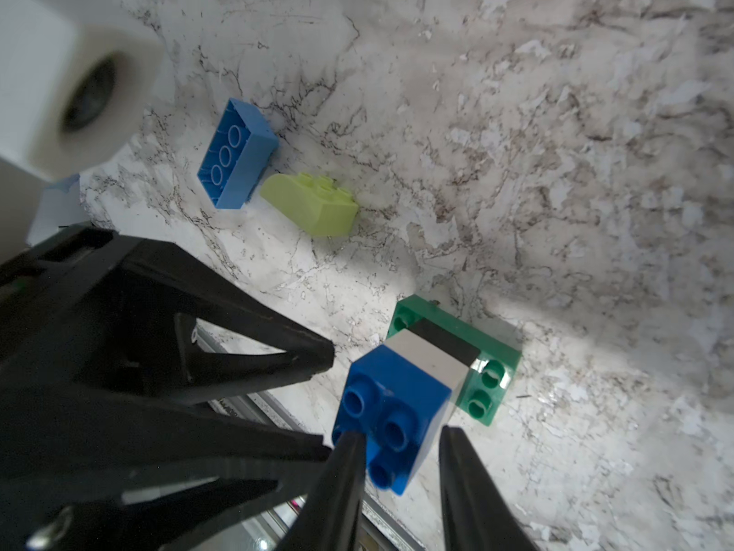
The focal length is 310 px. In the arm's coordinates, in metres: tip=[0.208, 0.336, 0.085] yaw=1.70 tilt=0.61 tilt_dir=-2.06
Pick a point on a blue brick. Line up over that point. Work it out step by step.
Blue brick: pixel (395, 396)
Where the gripper would land: (396, 449)
Gap right in the image ≈ 0.000 m
Gap up in the image ≈ 0.017 m
Image right, in the arm's axes = (cos(yaw), sin(yaw)) = (cos(1.70), sin(1.70)) = (-0.129, 0.992)
Image up, in the arm's axes = (-sin(yaw), cos(yaw)) = (-0.992, -0.129)
Move = gap right * image right + gap up * image up = 0.000 * (-0.129, 0.992) + 0.017 * (-0.992, -0.129) = (-0.017, -0.002) m
Goal = tip + move = (0.208, 0.336) + (-0.017, -0.002) = (0.191, 0.334) m
Length of the move = sqrt((-0.017)^2 + (-0.002)^2) = 0.017 m
Lined up already (within 0.02 m)? 0.017 < 0.02, so yes
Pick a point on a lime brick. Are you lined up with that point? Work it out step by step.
Lime brick: pixel (314, 210)
Where the gripper would land: (396, 449)
Gap right in the image ≈ -0.076 m
Gap up in the image ≈ 0.072 m
Image right, in the arm's axes = (cos(yaw), sin(yaw)) = (cos(1.70), sin(1.70)) = (-0.129, 0.992)
Image up, in the arm's axes = (-sin(yaw), cos(yaw)) = (-0.992, -0.129)
Move = gap right * image right + gap up * image up = -0.076 * (-0.129, 0.992) + 0.072 * (-0.992, -0.129) = (-0.062, -0.085) m
Goal = tip + move = (0.208, 0.336) + (-0.062, -0.085) = (0.146, 0.251) m
Length of the move = sqrt((-0.062)^2 + (-0.085)^2) = 0.105 m
Lined up (within 0.02 m)? 0.105 >= 0.02, so no
